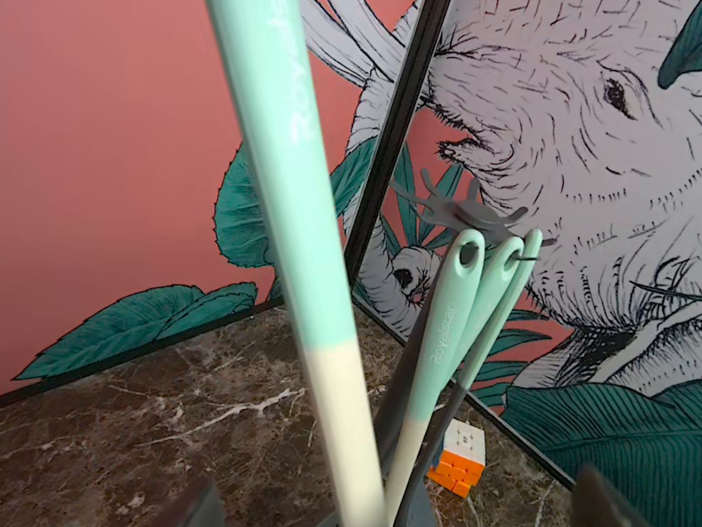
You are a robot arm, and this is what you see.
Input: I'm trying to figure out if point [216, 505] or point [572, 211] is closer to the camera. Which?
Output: point [216, 505]
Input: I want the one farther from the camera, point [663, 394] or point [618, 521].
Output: point [663, 394]
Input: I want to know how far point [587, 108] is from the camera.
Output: around 25.7 in
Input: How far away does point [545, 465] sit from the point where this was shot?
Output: around 31.3 in
